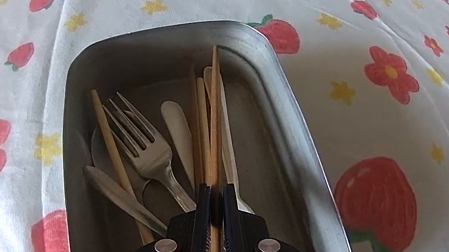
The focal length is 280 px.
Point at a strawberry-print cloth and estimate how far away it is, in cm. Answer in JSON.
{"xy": [427, 159], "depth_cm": 18.8}
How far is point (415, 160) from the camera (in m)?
0.188
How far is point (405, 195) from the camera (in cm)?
17.3
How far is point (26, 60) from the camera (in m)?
0.214
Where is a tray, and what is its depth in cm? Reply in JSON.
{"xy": [283, 182], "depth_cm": 17.5}
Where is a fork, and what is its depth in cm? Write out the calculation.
Location: (139, 139)
Opposite edges: (134, 168), (166, 141)
Apparent size = sqrt((166 - 134)**2 + (168 - 141)**2) = 42 px
Real size ~ 2.6 cm
Distance = focal length * real size / apparent size = 280 * 2.6 / 42 = 17.3 cm
